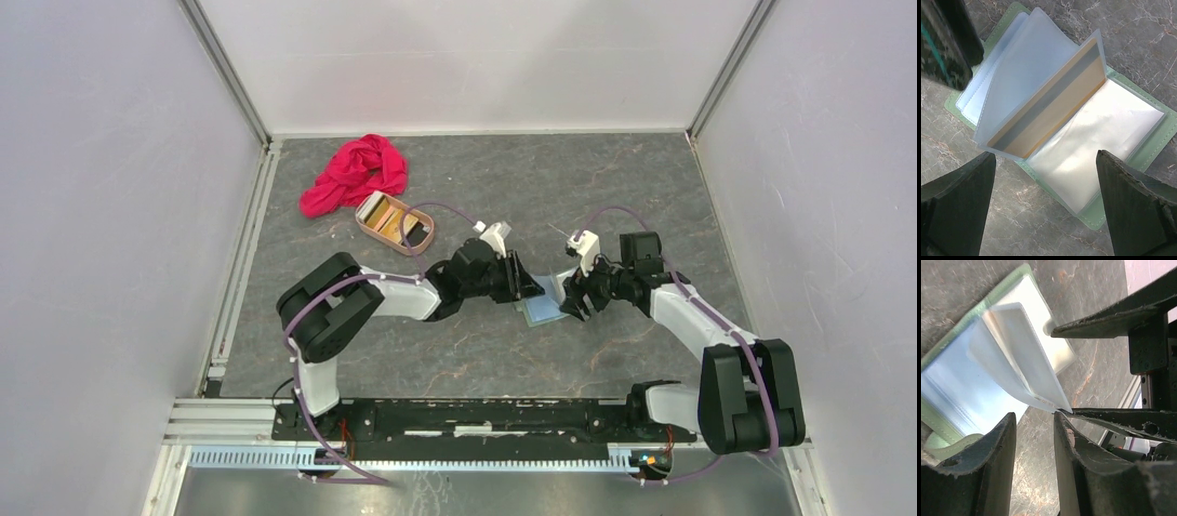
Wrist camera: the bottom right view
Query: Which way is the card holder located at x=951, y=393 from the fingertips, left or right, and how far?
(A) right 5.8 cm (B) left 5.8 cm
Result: B
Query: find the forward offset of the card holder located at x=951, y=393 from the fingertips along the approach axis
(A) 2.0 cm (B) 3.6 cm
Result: A
